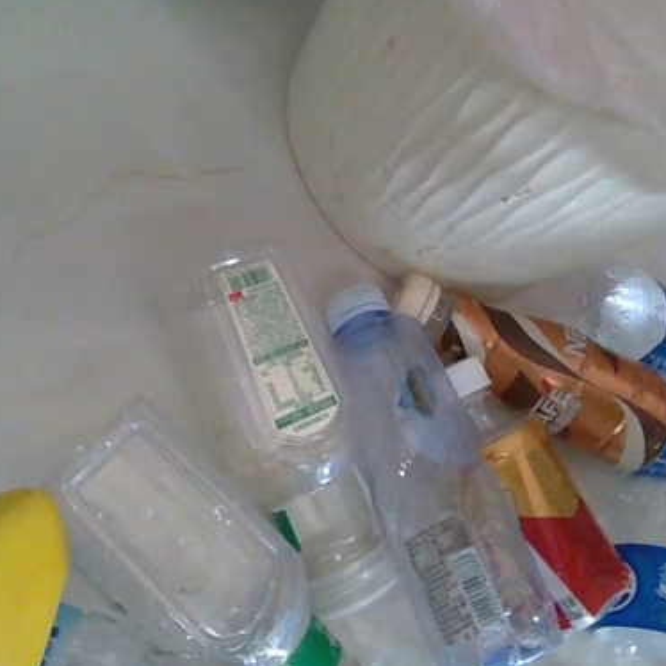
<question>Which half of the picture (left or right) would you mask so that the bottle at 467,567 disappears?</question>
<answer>Right.</answer>
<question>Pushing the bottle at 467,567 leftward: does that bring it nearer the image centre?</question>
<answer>Yes.</answer>
